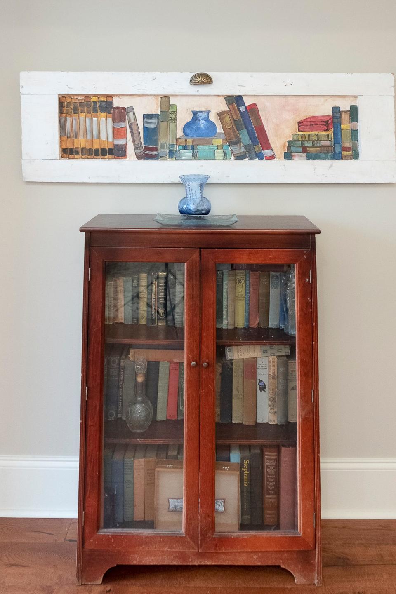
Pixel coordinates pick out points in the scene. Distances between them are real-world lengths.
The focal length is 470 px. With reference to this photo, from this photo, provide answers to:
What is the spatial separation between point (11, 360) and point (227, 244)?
112cm

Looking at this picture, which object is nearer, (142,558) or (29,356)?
(142,558)

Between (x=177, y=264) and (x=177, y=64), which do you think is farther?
(x=177, y=64)

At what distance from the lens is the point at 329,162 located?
201cm

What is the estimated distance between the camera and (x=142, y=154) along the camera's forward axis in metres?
2.01

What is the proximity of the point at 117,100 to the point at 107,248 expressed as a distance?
745 millimetres

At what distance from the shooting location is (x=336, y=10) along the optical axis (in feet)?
6.50

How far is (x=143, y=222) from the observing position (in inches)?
69.6

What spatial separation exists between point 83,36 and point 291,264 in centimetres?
132

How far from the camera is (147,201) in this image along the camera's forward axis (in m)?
2.05

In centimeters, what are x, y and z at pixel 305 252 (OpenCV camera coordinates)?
(38, -16, 166)

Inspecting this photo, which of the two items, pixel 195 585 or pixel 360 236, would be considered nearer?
pixel 195 585

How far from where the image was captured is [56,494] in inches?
81.6

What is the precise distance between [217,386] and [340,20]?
1.60 meters

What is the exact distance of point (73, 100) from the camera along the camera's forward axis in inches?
78.4

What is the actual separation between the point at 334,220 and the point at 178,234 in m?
0.78

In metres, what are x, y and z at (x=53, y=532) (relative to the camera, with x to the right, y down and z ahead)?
(-0.60, 0.98, 1.96)

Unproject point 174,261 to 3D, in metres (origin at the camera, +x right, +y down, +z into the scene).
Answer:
(-0.08, -0.12, 1.66)

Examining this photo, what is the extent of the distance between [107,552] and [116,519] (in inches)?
4.6

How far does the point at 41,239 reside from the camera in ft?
6.77

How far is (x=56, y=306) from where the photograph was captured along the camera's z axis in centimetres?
207
